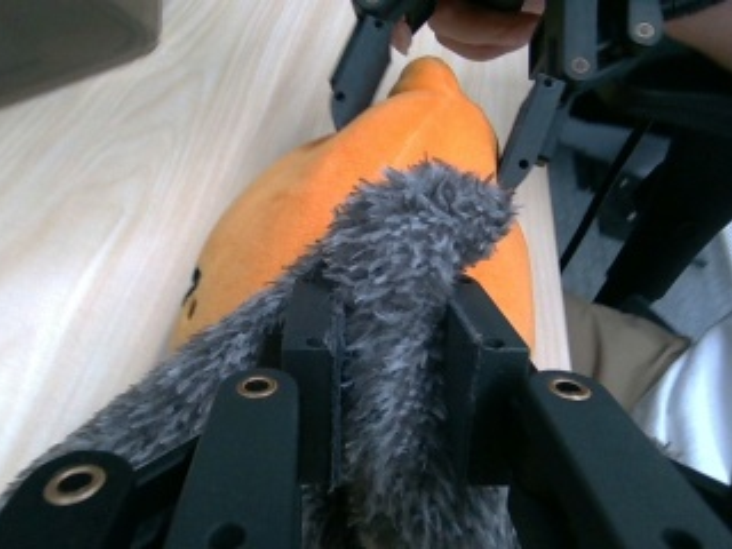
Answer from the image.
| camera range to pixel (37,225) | 8.6 inches |
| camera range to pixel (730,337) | 13.9 inches |
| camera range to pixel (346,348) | 3.5 inches |
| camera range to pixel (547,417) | 2.6 inches |
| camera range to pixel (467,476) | 3.1 inches |
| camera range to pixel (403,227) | 3.8 inches |
